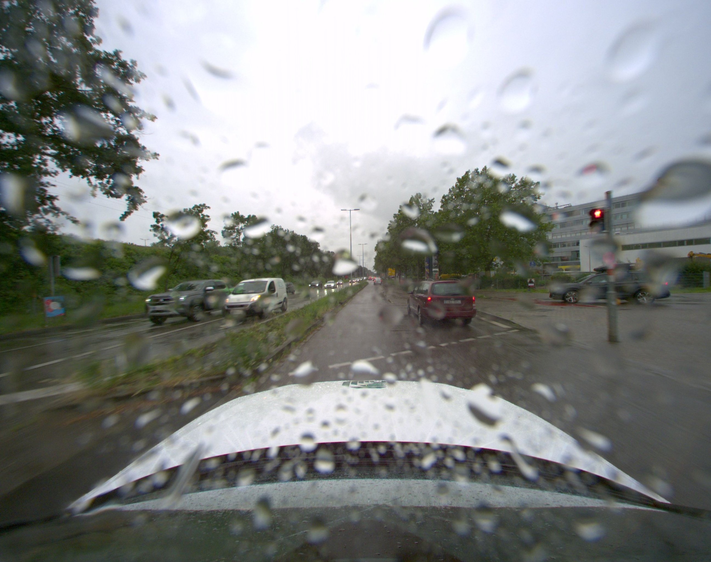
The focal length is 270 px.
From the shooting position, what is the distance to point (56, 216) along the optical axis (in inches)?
565

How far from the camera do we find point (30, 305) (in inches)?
601

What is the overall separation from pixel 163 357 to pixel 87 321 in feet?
40.6

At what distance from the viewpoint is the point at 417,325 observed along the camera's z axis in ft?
27.7

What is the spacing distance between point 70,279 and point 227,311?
20.0 meters

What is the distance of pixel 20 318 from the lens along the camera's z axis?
13345 mm

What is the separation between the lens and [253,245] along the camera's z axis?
110ft

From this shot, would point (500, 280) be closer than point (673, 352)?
No

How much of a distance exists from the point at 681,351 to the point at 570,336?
1.84 m

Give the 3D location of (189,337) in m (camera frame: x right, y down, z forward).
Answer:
(-7.06, 2.38, 11.00)

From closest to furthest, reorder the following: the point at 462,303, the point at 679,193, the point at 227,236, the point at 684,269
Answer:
1. the point at 462,303
2. the point at 684,269
3. the point at 227,236
4. the point at 679,193

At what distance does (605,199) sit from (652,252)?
86.7 meters

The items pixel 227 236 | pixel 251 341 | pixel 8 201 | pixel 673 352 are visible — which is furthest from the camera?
pixel 227 236

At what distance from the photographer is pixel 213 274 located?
3998 centimetres

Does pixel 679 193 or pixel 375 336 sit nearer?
pixel 375 336

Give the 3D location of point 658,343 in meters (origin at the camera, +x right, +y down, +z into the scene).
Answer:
(6.51, 1.37, 5.82)

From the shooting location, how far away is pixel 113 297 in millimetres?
20917

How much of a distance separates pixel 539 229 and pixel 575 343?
1184 inches

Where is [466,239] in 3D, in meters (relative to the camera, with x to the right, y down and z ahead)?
(13.25, -4.92, 33.21)

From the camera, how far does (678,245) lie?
6048 centimetres

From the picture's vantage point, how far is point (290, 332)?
22.9ft

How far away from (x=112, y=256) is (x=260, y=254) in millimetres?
14321

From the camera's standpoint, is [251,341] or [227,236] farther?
[227,236]
